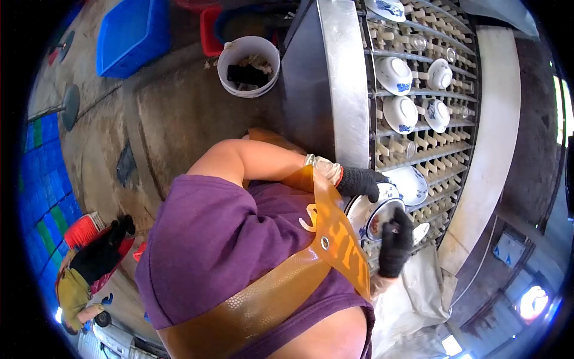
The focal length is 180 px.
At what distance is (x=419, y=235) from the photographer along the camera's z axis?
0.661m

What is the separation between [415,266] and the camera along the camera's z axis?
2.421 ft

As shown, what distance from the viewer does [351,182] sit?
0.334m

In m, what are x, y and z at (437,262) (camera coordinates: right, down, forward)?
(0.787, 0.487, 0.750)

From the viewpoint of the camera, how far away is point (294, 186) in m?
0.343

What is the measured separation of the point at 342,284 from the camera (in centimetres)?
15.9

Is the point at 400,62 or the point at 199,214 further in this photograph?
the point at 400,62

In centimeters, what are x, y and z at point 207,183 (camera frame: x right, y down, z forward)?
(-9.6, 0.6, 17.2)

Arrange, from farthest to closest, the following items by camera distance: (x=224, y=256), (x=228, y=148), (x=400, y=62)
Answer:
(x=400, y=62), (x=228, y=148), (x=224, y=256)

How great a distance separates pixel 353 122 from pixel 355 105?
0.036 metres

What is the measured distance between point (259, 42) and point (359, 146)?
2.542 ft

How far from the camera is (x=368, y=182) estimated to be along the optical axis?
33.4 cm

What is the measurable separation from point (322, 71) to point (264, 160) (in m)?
0.211

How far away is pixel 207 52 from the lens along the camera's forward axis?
77.1 centimetres

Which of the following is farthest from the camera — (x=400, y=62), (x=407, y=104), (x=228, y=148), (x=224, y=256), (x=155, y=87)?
(x=155, y=87)

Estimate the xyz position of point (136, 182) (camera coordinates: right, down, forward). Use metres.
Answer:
(-1.319, 0.034, 1.045)

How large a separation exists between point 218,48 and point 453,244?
5.423ft

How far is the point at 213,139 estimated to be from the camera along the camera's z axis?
1.183 meters

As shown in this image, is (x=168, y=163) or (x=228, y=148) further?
(x=168, y=163)

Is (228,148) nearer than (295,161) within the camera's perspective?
Yes

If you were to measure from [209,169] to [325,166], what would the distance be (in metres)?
0.199

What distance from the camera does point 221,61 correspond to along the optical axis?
0.687 meters

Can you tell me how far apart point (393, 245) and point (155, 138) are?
1.498 meters
